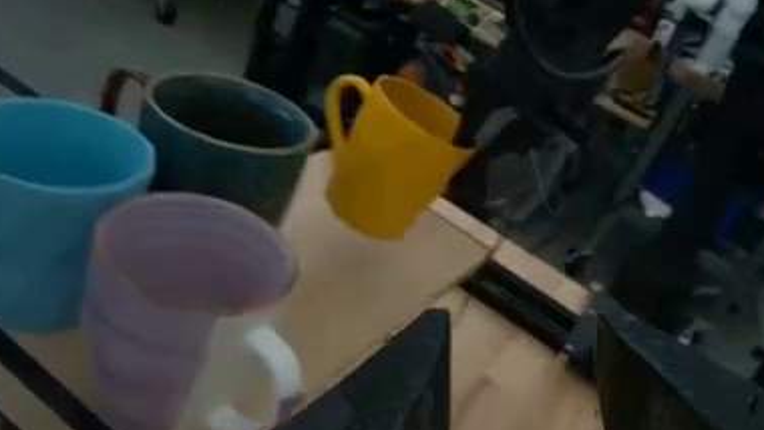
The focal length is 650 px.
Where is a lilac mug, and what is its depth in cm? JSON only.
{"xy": [194, 268], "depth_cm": 32.6}
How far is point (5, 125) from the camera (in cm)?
32.6
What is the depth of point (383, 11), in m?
3.074
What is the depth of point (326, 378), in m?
0.394
